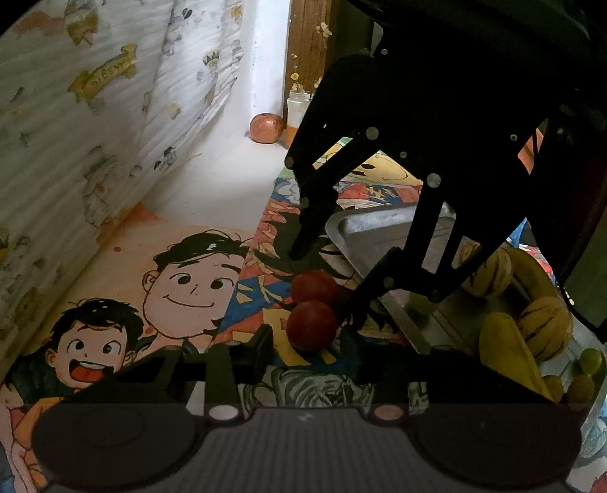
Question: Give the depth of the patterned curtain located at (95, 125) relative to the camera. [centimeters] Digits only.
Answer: 13.6

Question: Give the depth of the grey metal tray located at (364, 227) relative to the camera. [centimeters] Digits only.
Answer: 28.5

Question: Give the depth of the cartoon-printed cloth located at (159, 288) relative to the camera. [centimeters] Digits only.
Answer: 19.7

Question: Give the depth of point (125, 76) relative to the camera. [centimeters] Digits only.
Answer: 14.5

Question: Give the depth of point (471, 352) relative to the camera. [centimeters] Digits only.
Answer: 17.4

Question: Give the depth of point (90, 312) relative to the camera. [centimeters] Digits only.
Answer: 16.1

